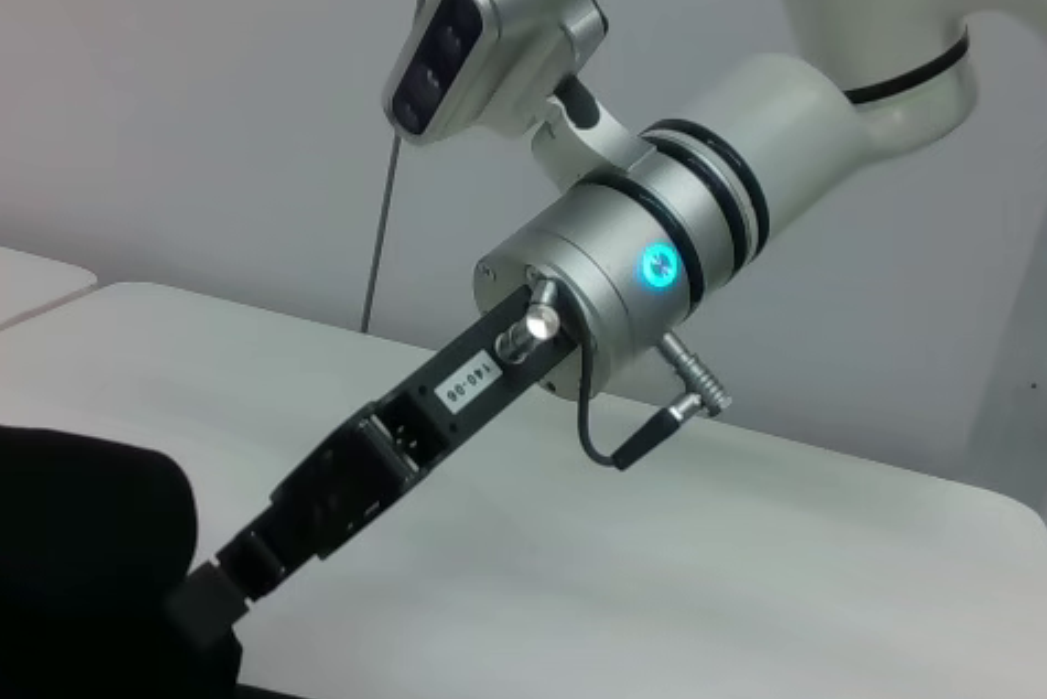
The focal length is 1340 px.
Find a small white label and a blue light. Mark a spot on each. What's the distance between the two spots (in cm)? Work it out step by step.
Small white label: at (481, 371), depth ≈ 41.9 cm
Blue light: at (657, 261), depth ≈ 44.2 cm
Offset across the image ≈ 6.9 cm
Depth offset = 44.2 − 41.9 = 2.3 cm
Straight-line distance = √(offset across the image² + depth offset²) = √(6.9² + 2.3²) = 7.3 cm
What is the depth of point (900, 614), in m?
0.611
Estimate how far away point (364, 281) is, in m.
0.896
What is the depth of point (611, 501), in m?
0.678
